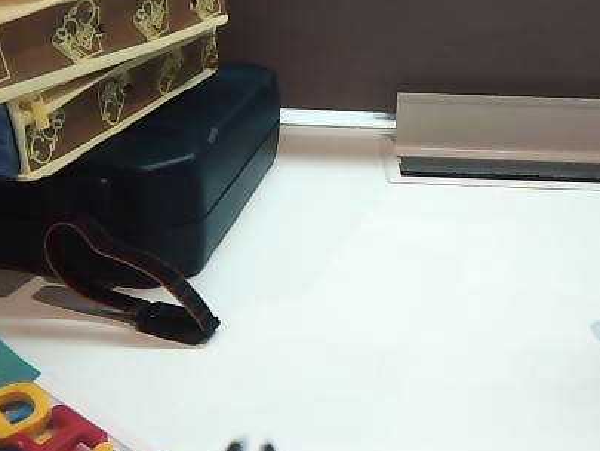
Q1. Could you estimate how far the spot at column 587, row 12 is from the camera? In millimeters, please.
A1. The spot at column 587, row 12 sits about 666 mm away.

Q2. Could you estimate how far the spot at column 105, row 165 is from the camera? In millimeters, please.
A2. The spot at column 105, row 165 sits about 409 mm away.

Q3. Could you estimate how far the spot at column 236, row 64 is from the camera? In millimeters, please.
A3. The spot at column 236, row 64 sits about 618 mm away.

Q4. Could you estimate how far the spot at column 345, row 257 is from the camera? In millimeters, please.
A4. The spot at column 345, row 257 sits about 487 mm away.

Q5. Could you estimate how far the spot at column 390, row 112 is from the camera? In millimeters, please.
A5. The spot at column 390, row 112 sits about 728 mm away.

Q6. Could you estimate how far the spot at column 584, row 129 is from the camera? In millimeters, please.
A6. The spot at column 584, row 129 sits about 683 mm away.

